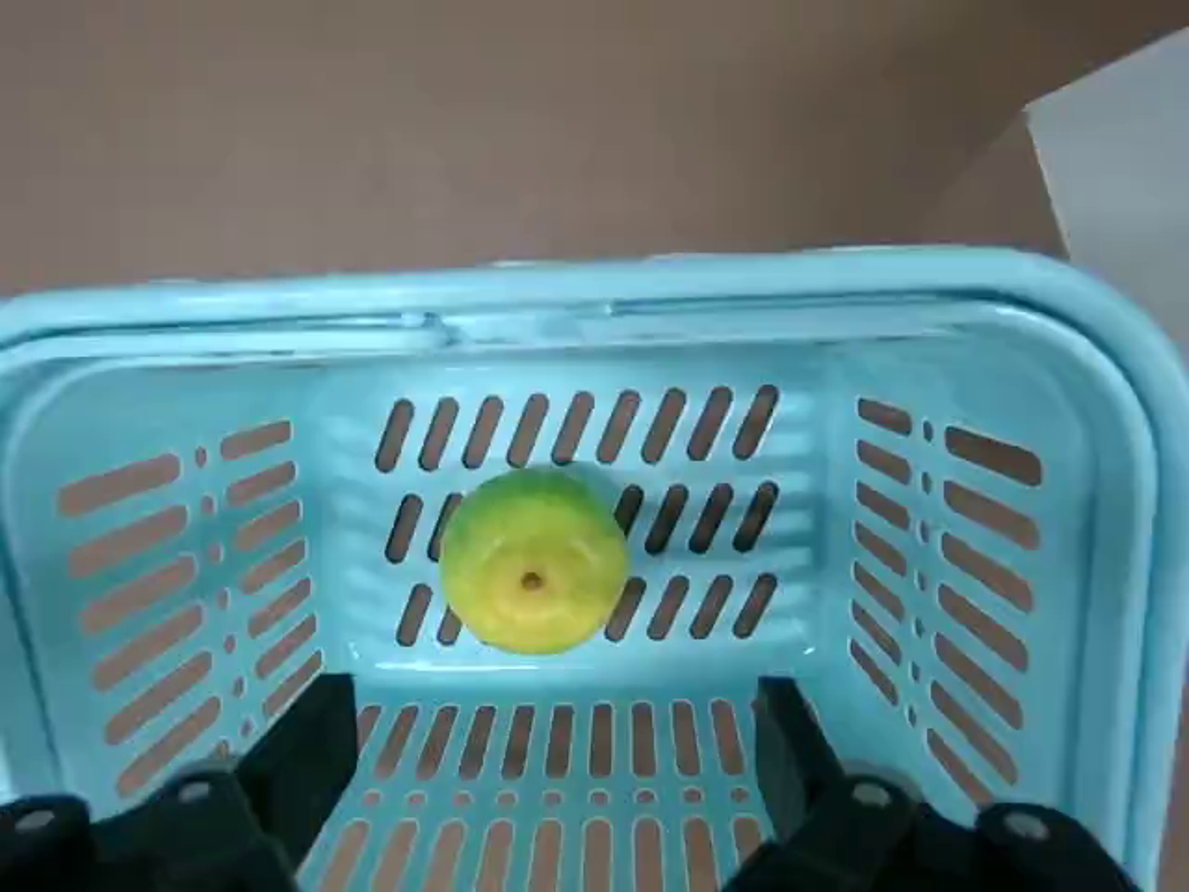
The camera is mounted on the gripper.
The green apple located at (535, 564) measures 3.1 in across.
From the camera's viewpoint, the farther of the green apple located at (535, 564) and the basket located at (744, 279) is the green apple.
